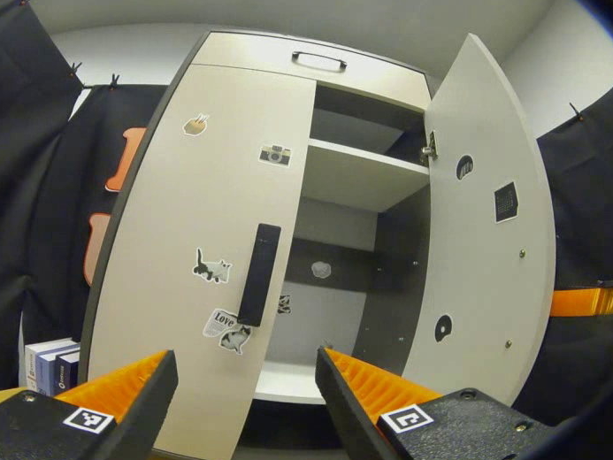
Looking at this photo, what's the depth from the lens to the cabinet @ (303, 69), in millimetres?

about 487 millimetres

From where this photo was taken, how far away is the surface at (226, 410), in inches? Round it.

about 13 inches

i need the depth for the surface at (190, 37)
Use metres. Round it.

about 1.52 metres

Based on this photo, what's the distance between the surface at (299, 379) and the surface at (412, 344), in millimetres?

about 239 millimetres

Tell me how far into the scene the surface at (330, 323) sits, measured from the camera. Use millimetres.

about 716 millimetres

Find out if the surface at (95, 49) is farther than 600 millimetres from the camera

yes

